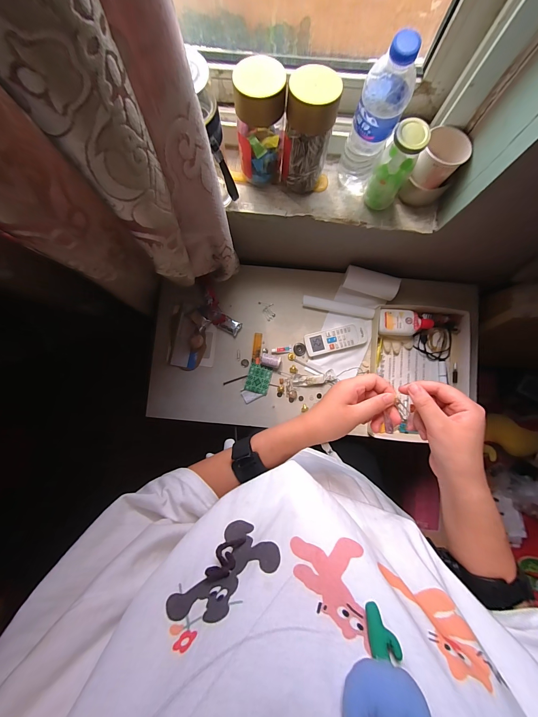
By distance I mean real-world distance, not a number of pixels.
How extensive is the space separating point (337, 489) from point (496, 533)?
17.2cm

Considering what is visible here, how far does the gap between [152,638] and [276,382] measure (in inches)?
20.50

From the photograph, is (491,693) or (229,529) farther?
(229,529)

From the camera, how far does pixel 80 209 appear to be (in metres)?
0.356

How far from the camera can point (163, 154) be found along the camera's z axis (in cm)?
27.0

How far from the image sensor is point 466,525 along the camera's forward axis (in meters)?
0.287

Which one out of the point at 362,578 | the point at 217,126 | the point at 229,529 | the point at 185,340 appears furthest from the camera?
the point at 185,340

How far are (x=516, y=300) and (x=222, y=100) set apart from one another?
2.262ft

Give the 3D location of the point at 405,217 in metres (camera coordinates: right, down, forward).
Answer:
(0.248, -0.257, 0.514)

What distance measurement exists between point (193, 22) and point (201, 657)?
28.39 inches

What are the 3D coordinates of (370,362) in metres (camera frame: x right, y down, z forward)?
(0.245, 0.009, 0.681)

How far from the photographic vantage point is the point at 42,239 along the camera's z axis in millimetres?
344

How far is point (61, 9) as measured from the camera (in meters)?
0.137

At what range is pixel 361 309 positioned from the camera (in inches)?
27.10

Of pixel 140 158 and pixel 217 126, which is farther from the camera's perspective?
pixel 217 126

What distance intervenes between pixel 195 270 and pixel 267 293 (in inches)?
8.52

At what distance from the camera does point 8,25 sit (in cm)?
13.0

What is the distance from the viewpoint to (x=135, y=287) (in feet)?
1.897

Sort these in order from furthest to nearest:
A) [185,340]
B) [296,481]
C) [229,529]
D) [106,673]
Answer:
1. [185,340]
2. [296,481]
3. [229,529]
4. [106,673]

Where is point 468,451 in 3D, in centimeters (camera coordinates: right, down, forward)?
(20.3, 9.5, 28.7)

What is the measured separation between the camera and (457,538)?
297mm

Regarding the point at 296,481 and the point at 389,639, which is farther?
the point at 296,481

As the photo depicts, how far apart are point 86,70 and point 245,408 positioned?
589 millimetres
